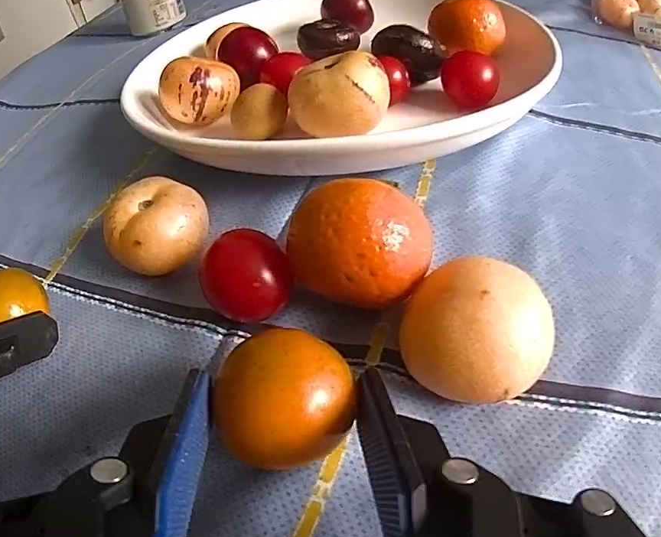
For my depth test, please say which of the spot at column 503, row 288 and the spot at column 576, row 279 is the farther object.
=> The spot at column 576, row 279.
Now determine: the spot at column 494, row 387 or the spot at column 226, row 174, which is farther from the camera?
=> The spot at column 226, row 174.
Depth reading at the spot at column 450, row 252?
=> 177mm.
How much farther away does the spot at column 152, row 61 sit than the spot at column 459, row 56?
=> 61mm.
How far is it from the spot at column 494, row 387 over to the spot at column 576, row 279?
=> 68mm.
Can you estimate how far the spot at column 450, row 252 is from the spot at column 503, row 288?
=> 53mm.
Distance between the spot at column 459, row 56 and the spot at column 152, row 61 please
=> 195mm.
